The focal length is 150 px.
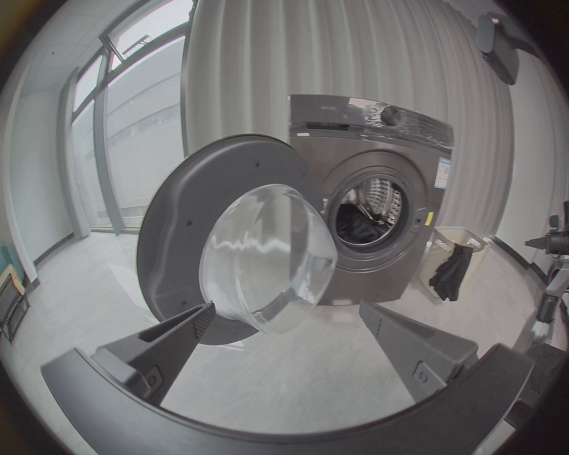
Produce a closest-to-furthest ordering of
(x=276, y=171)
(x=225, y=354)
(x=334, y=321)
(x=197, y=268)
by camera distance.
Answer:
(x=197, y=268), (x=276, y=171), (x=225, y=354), (x=334, y=321)

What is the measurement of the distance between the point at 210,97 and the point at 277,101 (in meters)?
0.428

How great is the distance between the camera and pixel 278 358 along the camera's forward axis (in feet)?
1.541

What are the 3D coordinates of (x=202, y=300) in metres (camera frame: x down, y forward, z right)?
(0.115, 0.210, -0.128)

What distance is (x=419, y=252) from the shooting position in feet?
1.677

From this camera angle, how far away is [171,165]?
3.266 feet

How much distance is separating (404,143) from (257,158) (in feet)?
1.481

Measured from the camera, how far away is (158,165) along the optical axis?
1008 mm

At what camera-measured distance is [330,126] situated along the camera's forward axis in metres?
0.364

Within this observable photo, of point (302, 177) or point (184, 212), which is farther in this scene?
point (302, 177)

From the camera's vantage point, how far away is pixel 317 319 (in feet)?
2.055

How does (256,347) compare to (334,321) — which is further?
(334,321)

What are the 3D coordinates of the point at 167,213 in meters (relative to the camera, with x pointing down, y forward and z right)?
(-0.016, 0.153, -0.135)

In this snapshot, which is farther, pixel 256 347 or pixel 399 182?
pixel 256 347

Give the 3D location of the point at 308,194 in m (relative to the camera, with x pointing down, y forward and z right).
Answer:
(-0.077, 0.351, 0.057)

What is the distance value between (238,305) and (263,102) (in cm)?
100.1

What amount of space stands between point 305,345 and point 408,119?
0.872 m

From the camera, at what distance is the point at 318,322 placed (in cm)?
61.0

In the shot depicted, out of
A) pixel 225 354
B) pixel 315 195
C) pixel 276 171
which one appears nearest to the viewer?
pixel 276 171

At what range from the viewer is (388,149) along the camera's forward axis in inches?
14.61

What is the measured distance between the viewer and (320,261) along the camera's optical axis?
34.4 cm

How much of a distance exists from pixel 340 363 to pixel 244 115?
1.308 metres

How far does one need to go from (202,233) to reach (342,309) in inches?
28.83
